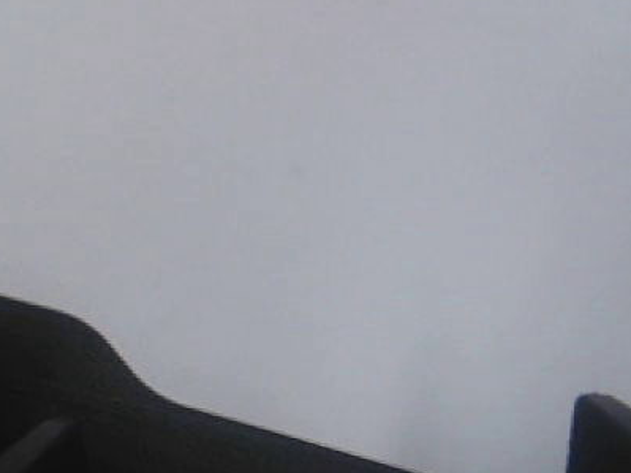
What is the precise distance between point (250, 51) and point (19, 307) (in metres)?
0.156

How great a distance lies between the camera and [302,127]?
363 millimetres

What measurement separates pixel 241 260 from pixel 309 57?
0.101 metres

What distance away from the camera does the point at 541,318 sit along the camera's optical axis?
1.122 feet

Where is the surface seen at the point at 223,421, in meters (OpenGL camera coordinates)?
(-0.040, -0.080, -0.340)

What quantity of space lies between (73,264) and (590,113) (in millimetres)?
243

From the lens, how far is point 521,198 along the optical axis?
0.355 metres

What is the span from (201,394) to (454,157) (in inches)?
6.06

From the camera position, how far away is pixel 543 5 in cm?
37.7

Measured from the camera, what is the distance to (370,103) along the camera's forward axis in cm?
36.6

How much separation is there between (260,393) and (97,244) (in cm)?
9.8

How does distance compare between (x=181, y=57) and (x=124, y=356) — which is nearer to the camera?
(x=124, y=356)

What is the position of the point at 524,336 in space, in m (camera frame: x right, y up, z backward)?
(0.090, -0.043, -0.340)

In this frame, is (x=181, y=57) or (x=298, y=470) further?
(x=181, y=57)

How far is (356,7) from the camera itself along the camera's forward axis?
37.7cm

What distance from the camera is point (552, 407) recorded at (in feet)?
1.093

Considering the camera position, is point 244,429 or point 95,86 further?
point 95,86

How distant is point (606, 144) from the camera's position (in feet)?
1.183

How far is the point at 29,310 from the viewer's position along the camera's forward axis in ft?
1.138

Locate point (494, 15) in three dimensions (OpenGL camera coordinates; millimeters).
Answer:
(84, 104, -376)

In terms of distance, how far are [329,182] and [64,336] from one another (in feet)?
0.444
